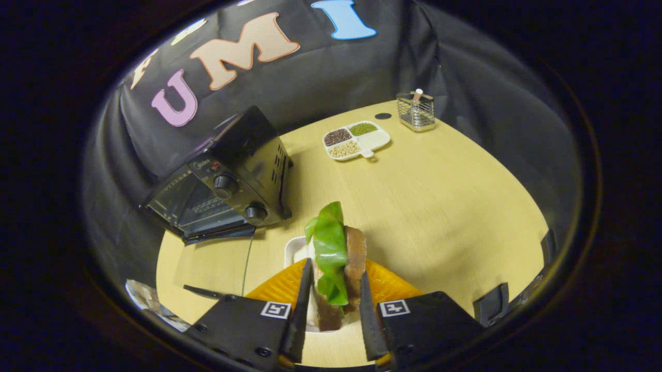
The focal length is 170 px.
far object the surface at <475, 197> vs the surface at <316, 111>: surface at <316, 111>
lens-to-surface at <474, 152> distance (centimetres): 26.7
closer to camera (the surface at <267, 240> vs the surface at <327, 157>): surface at <267, 240>
